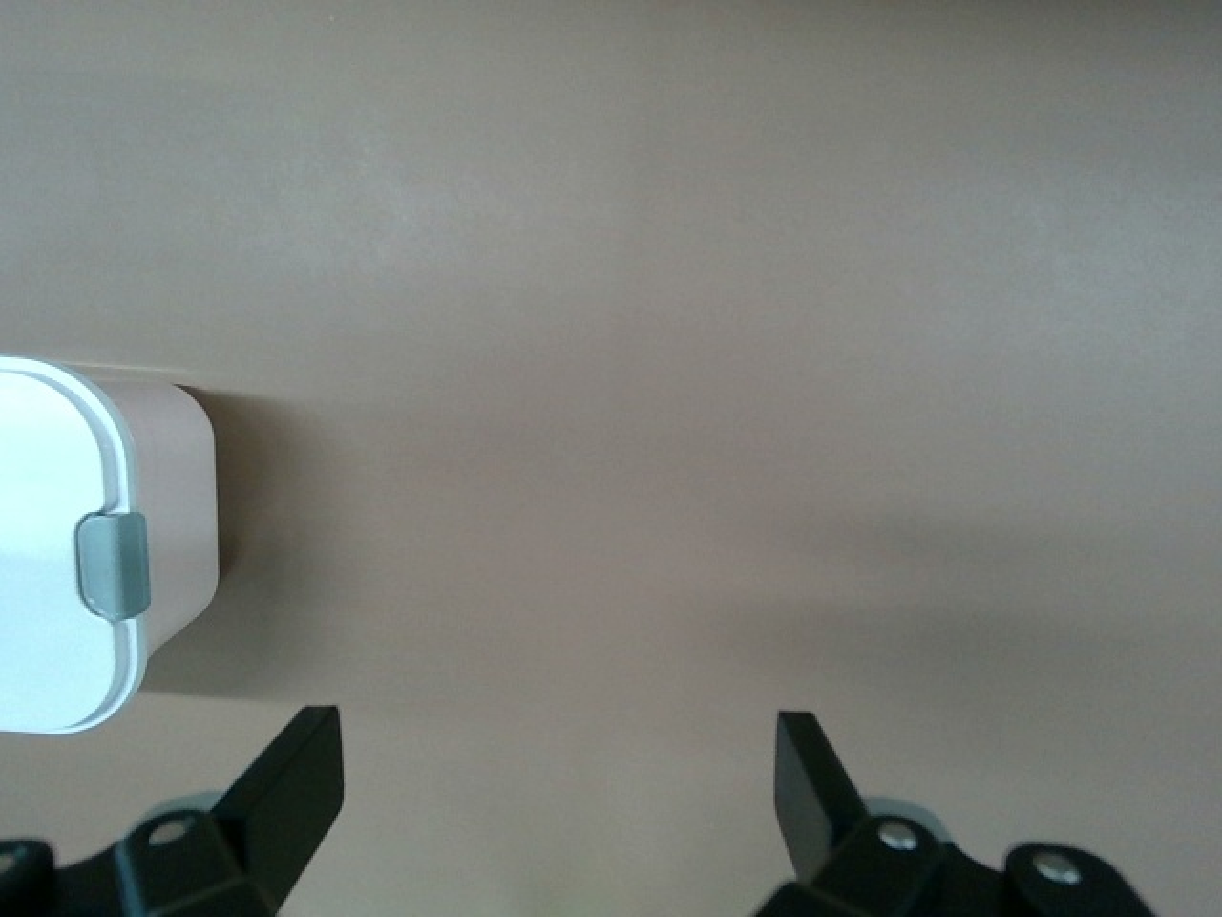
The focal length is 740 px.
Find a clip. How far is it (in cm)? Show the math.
Position in the image: (111, 568)
Edge pixels: (109, 512), (115, 622)
Apparent span = sqrt((115 - 109)^2 + (622 - 512)^2) = 110 px
Real span ≈ 6.7 cm
Depth = focal length * real span / apparent span = 740 * 6.7 / 110 = 45.1 cm
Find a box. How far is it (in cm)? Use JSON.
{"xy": [56, 556], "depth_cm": 43.7}
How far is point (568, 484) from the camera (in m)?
0.570
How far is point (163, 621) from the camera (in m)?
0.497
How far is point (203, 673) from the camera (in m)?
0.611
